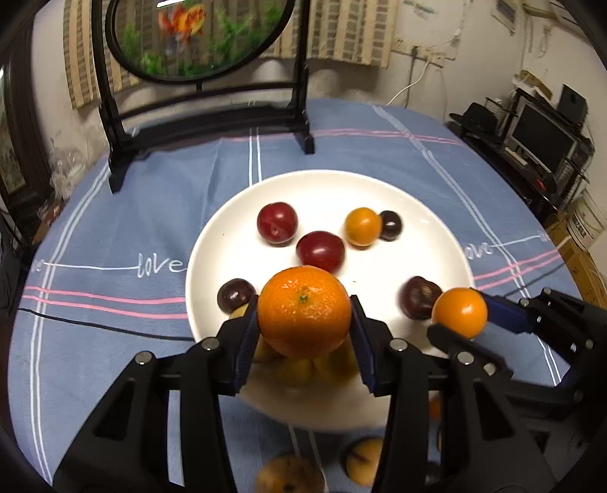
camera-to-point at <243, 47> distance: 25.7 centimetres
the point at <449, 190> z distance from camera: 30.8 centimetres
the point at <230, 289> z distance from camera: 16.3 centimetres
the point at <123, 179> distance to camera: 29.9 centimetres
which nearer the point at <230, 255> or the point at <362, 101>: the point at <230, 255>
